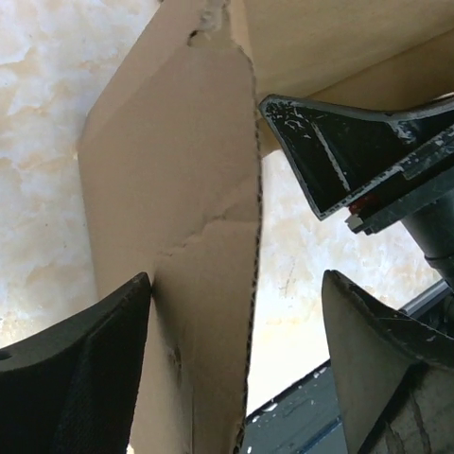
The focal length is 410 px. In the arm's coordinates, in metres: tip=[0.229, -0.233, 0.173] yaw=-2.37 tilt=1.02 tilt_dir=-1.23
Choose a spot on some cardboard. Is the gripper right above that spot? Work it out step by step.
Cardboard: at (186, 128)
Spot straight below the gripper: (107, 258)
Gap right in the image ≈ -0.033 m, ignoring height (the point only appears right of the landing spot because of the viewpoint)
Gap up in the image ≈ 0.046 m
Image right, in the arm's axes = (cos(yaw), sin(yaw)) = (cos(-2.37), sin(-2.37)) = (-0.717, -0.697)
Image up, in the arm's axes = (-sin(yaw), cos(yaw)) = (0.697, -0.717)
Move = gap right * image right + gap up * image up = -0.033 * (-0.717, -0.697) + 0.046 * (0.697, -0.717) = (0.056, -0.010) m
New position = tip + move = (0.229, -0.233) + (0.056, -0.010) = (0.285, -0.243) m
Length of the move = sqrt(0.056^2 + (-0.010)^2) = 0.057 m
Lined up (within 0.02 m)? 0.057 >= 0.02, so no
